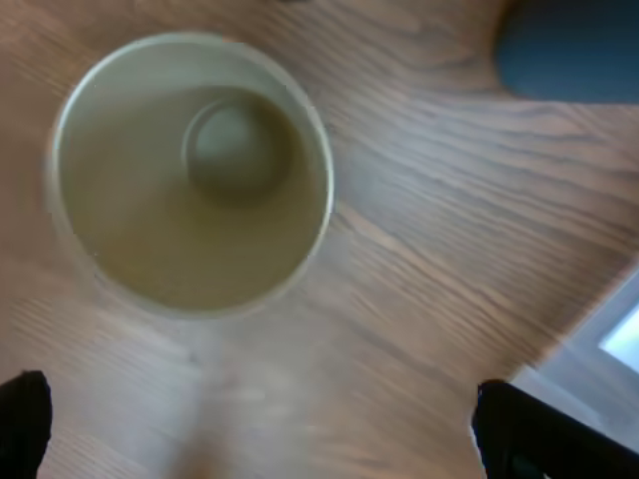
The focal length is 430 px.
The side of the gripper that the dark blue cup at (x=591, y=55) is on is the right.
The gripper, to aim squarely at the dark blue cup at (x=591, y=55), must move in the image up.
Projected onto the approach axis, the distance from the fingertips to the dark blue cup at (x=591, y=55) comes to 0.127 m.
